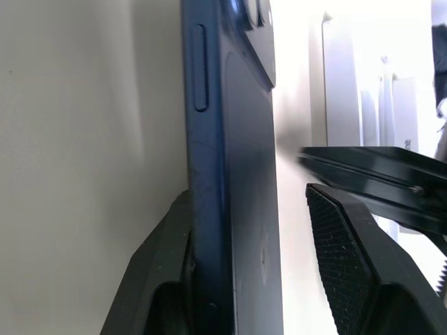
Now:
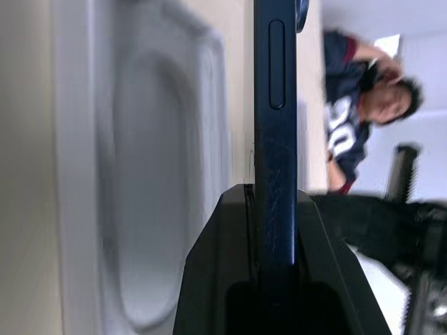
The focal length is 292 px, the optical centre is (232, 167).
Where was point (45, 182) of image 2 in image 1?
[316, 139]
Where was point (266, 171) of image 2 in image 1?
on the gripper
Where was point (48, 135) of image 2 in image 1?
[317, 114]
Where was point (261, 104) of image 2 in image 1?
on the gripper
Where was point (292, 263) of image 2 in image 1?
on the gripper
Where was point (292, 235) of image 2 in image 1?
on the gripper
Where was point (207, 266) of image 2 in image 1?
on the gripper
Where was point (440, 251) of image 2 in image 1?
out of view
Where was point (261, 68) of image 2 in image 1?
on the gripper
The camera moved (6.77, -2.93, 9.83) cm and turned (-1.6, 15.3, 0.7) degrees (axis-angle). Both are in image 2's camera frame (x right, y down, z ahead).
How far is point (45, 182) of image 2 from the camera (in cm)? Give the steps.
Match in image 1: (316, 139)
Lens distortion: small
Corrected for the turn = (316, 139) rotated by (1.6, -15.3, -0.7) degrees = (236, 131)
Disparity in x = 236 - 45 = 191 px
Pixels from centre = 236 - 232 = 4 px
Depth = (focal length * move right - pixels from centre * move ahead) / disparity = (292 * 6.77 - 4 * 9.83) / 191 = (1976.84 - 39.32) / 191 = 1937.52 / 191 = 10.1 cm
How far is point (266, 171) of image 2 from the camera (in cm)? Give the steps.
Match in image 1: it moves with the camera, so can't triangulate
Depth: about 6.1 cm
